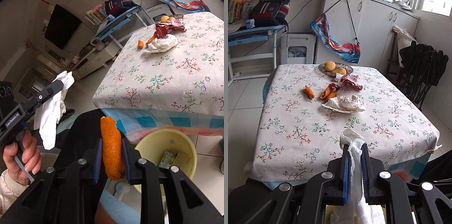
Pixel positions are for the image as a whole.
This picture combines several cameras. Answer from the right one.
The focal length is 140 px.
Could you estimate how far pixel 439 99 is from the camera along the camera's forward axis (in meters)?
1.191

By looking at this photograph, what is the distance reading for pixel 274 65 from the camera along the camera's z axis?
129.1 centimetres

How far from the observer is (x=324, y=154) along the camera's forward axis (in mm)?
253

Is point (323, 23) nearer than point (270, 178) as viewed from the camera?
No

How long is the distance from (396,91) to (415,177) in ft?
1.121

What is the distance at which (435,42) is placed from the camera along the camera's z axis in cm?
112.3

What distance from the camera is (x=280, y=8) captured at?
84.2 cm

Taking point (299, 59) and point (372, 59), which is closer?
point (299, 59)

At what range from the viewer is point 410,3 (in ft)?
4.364

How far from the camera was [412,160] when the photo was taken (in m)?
0.388

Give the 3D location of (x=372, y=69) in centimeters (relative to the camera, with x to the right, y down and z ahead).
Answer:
(16.6, -22.1, 67.9)

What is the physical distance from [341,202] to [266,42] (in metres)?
1.658

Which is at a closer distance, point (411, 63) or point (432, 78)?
point (432, 78)

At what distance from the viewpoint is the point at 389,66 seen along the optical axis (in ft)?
5.192

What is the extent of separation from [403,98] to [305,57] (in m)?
1.176

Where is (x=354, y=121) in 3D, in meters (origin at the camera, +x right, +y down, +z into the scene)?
(0.038, 0.025, 0.348)

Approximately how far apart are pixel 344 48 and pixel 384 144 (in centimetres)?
126.7
